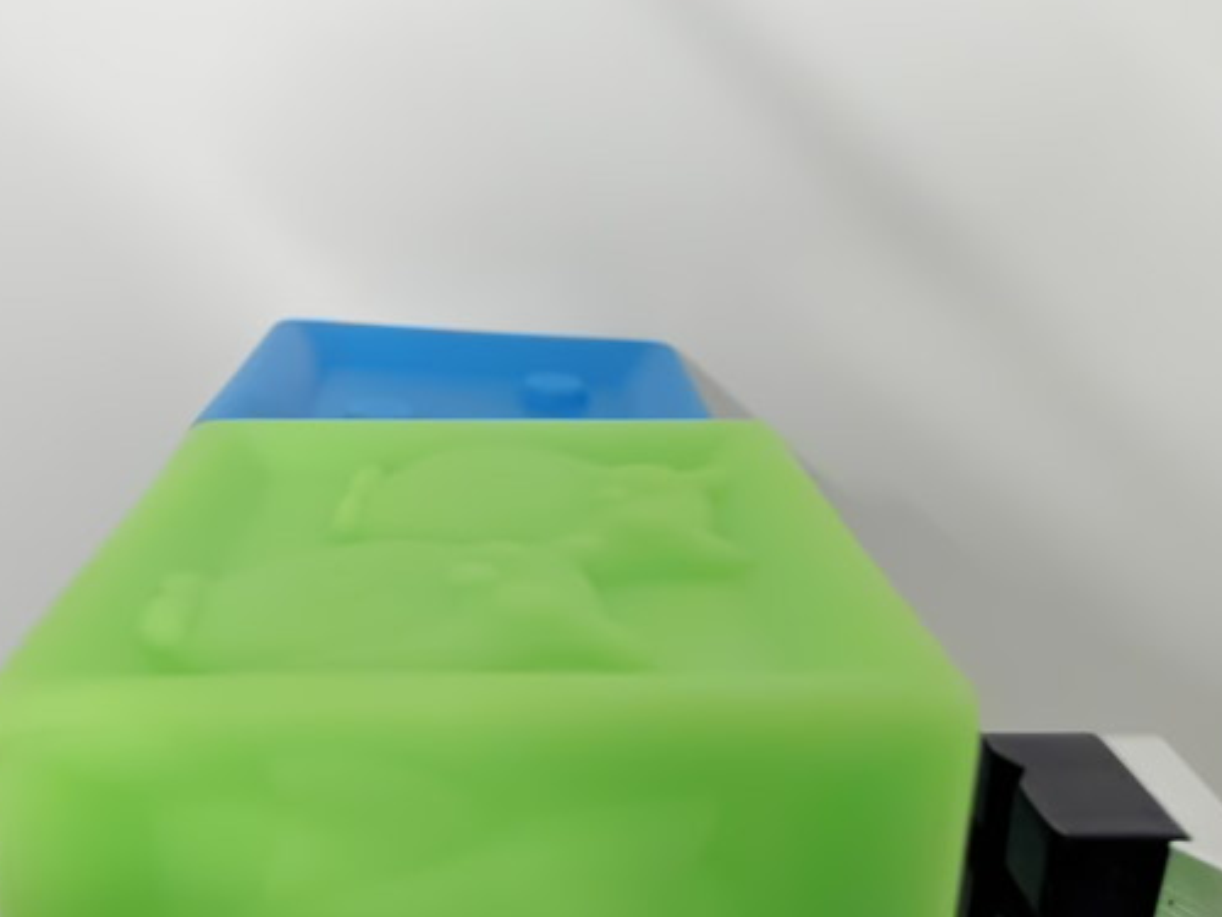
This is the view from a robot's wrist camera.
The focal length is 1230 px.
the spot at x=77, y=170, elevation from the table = 0.000 m
